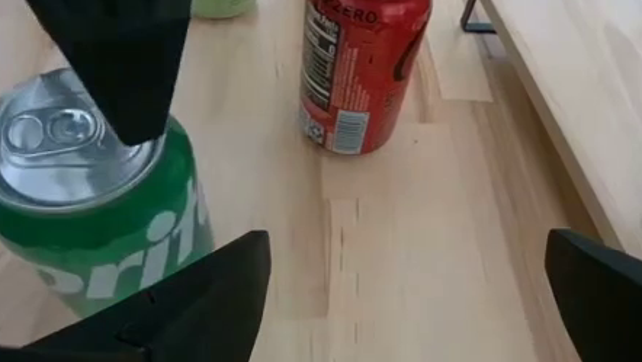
Question: How far away from the viewer does the red can near <362, 39> sit? Use millimeters. Digits only.
Answer: 225

Question: Which of these is closer to the viewer: pixel <525, 131> or pixel <278, 301>?
Answer: pixel <278, 301>

Question: I need to know which is nearer the camera, pixel <453, 218> or pixel <587, 29>.
Answer: pixel <453, 218>

Question: How far away from the viewer does pixel <469, 234> sit? Use millimeters. Digits only.
Answer: 282

Question: Estimate depth: pixel <353, 227>. Use millimeters. Digits only.
Answer: 279

Question: What is the depth value of pixel <378, 115>? Use millimeters. Digits only.
Answer: 272

Question: Report the point-to-point distance between the red can near <362, 39> and pixel <453, 218>. Use millimeters. Digits only.
Answer: 127

